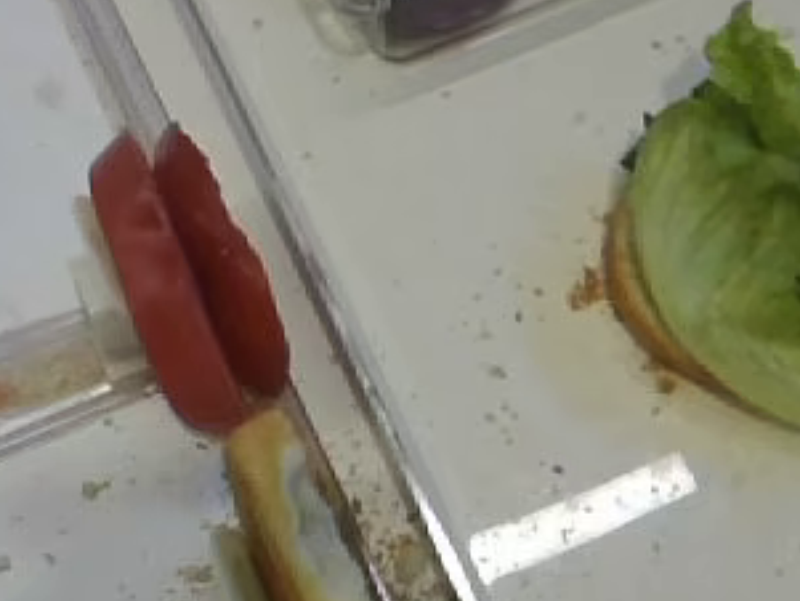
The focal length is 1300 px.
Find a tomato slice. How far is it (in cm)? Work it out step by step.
Location: (229, 272)
Edges: (173, 126), (276, 394)
Size in the image = √((276 - 173)² + (394 - 126)²) = 287 px
Real size ≈ 7.7 cm
Distance = focal length × real size / size in the image = 1300 × 7.7 / 287 = 34.9 cm
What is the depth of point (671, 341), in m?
0.364
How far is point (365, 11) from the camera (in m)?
0.381
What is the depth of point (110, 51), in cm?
43.0
